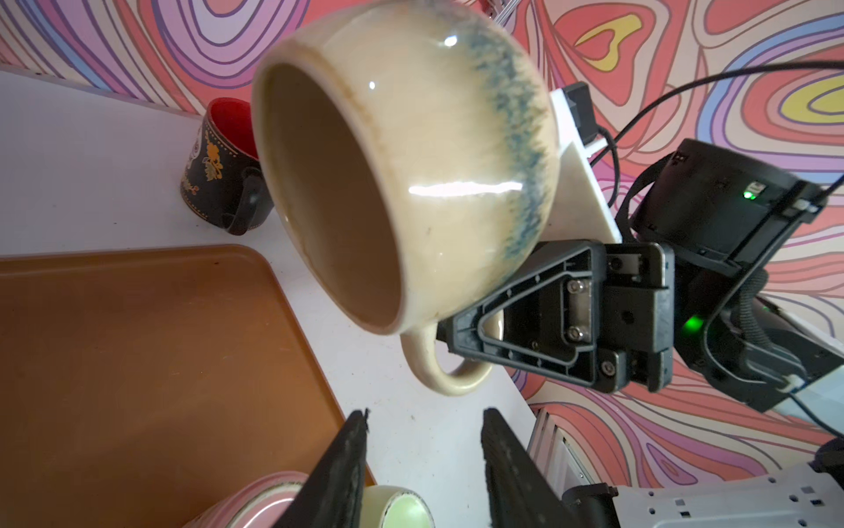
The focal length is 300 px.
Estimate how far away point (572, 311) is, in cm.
14.6
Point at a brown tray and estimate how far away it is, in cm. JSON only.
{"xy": [165, 393], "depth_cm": 24.5}
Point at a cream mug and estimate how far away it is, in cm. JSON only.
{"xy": [402, 116], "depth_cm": 6.2}
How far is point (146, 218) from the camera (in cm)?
31.7
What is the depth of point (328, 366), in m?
0.368
